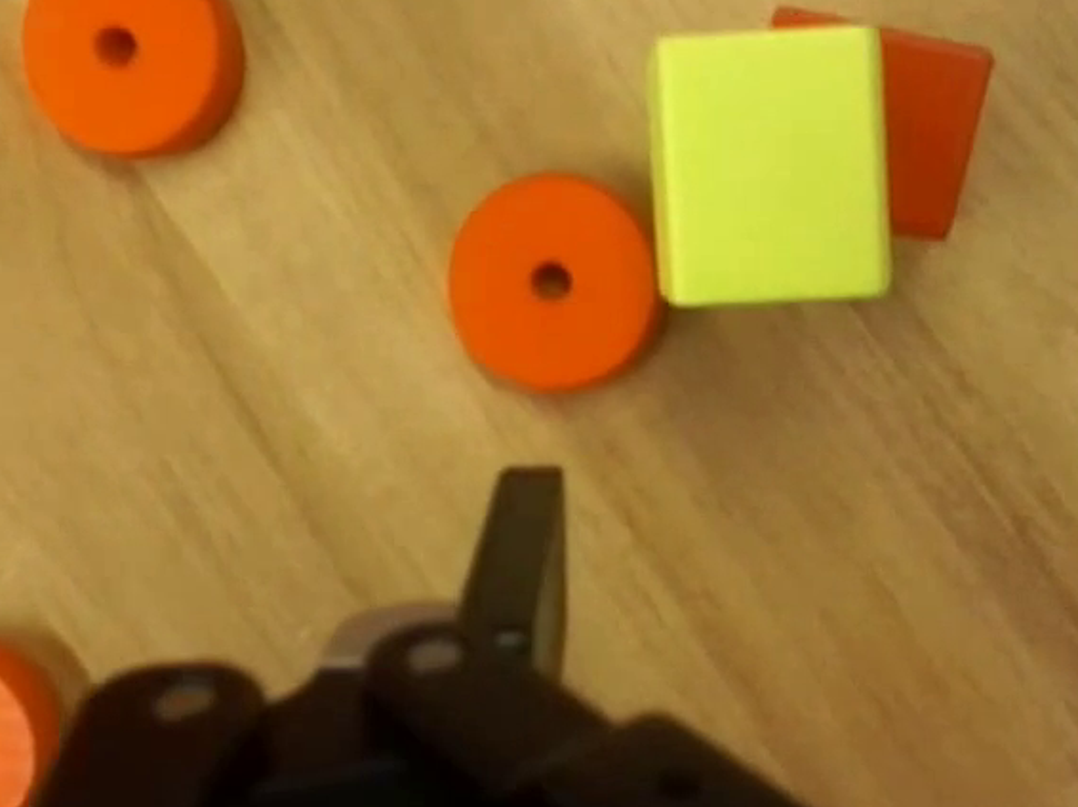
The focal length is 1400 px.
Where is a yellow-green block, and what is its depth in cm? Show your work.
Pixel: (766, 94)
Edge pixels: (762, 32), (775, 302)
Apparent span = sqrt((775 - 762)^2 + (302 - 32)^2) = 270 px
Physical span: about 3.4 cm
Depth = focal length * physical span / apparent span = 1400 * 3.4 / 270 = 17.6 cm
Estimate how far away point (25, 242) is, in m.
0.25
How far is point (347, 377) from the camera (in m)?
0.25
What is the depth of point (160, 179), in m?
0.25
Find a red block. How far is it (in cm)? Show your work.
Pixel: (936, 75)
Edge pixels: (897, 232), (938, 39)
Apparent span = sqrt((938 - 897)^2 + (232 - 39)^2) = 197 px
Physical span: about 2.8 cm
Depth = focal length * physical span / apparent span = 1400 * 2.8 / 197 = 19.9 cm
